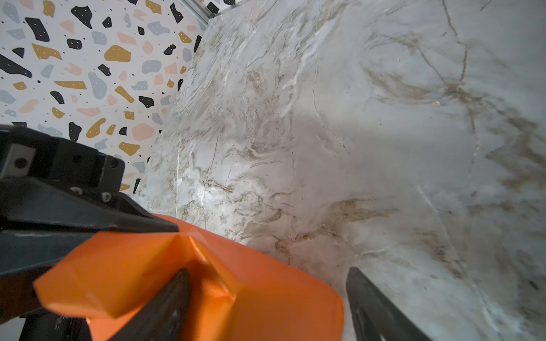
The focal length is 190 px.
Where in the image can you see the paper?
(266, 283)

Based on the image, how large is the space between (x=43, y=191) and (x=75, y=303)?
63 millimetres

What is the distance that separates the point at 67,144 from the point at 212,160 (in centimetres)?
22.2

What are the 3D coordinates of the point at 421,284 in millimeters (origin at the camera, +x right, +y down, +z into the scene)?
(108, 76, 135)

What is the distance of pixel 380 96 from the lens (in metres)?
0.19

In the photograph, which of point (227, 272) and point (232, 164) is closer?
point (227, 272)

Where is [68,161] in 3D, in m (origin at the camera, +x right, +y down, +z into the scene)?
(-0.146, -0.005, 0.139)

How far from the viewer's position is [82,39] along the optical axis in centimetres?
48.7

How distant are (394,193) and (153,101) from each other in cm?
70.2

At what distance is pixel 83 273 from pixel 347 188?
188mm

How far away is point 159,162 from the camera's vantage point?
53.4 centimetres

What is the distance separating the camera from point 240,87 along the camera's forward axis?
0.37 metres

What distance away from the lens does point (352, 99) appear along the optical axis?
209mm

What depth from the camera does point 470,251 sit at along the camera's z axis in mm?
124

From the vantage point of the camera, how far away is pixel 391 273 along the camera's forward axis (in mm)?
147

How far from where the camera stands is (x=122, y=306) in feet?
0.24

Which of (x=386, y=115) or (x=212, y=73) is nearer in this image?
(x=386, y=115)

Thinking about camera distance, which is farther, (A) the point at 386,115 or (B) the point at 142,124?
(B) the point at 142,124
